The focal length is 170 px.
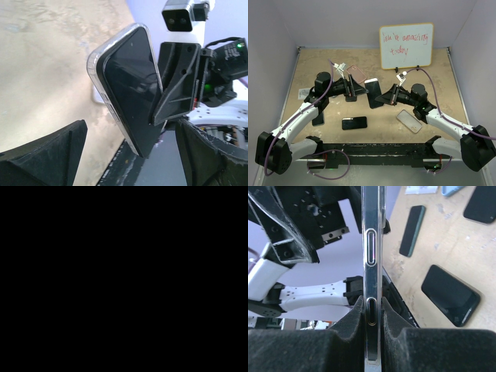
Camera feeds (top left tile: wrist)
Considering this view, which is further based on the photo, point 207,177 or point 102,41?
point 102,41

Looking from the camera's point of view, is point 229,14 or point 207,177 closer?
point 207,177

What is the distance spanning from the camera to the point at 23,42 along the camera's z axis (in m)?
0.327

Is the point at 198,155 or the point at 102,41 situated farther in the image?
the point at 102,41

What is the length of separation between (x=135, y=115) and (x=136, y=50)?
67mm

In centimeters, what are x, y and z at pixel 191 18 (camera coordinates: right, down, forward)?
(9.3, -10.4, 22.2)

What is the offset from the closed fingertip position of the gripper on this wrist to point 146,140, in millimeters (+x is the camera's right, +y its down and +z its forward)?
(21, 32, 55)

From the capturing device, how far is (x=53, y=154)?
0.309ft

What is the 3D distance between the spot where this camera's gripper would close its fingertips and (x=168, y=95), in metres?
0.082

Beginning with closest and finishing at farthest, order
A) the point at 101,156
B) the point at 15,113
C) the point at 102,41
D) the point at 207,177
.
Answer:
1. the point at 207,177
2. the point at 15,113
3. the point at 101,156
4. the point at 102,41

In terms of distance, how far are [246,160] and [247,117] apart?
1.650 ft

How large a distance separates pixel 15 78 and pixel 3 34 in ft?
0.254

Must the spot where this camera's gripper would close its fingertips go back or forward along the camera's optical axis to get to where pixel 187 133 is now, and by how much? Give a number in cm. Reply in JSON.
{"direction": "back", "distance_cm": 3.6}

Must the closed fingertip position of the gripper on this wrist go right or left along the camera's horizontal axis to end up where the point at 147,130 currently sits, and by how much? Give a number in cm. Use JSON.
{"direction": "right", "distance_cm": 2.1}

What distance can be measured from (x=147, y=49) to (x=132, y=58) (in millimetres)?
25

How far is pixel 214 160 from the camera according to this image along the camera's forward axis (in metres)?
0.071

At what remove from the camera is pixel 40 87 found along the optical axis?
1.093 feet

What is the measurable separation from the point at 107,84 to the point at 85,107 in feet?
0.932

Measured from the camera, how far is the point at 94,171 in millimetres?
390

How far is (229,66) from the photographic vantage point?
0.266m

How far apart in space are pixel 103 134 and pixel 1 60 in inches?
10.23

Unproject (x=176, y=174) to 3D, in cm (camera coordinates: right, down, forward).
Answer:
(23.3, 36.3, 71.2)

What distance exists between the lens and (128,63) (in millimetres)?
151

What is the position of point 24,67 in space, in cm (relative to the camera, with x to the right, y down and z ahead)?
(-17.9, -4.7, 31.9)

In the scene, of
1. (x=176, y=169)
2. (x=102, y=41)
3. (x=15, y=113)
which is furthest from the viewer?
(x=176, y=169)

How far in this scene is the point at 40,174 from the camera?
8.3 centimetres

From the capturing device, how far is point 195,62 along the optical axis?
0.221m
